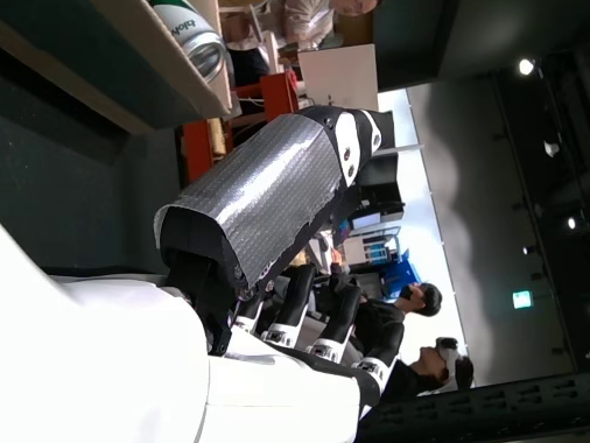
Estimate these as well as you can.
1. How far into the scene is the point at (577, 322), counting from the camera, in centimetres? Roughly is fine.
The camera is 523 centimetres from the point at (577, 322).
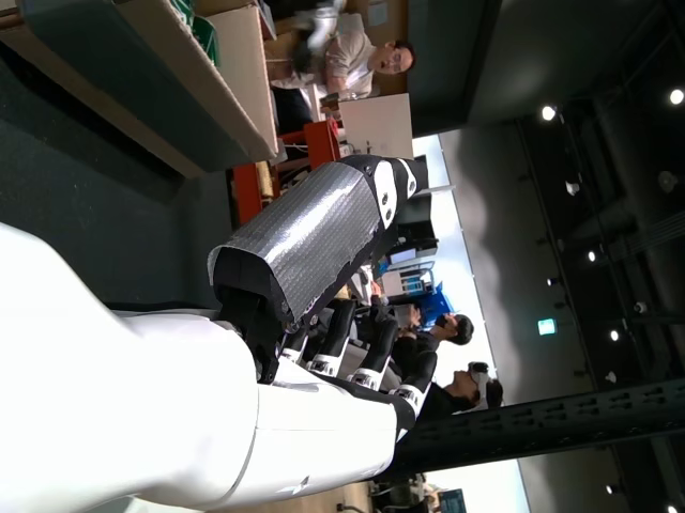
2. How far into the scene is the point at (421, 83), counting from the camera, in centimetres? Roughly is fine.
The camera is 535 centimetres from the point at (421, 83).
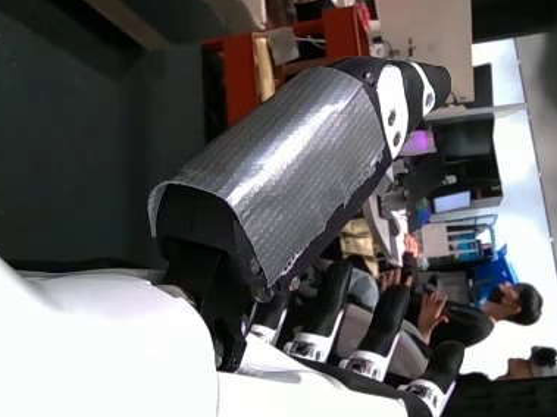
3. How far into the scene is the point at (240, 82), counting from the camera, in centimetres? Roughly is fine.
The camera is 154 centimetres from the point at (240, 82).
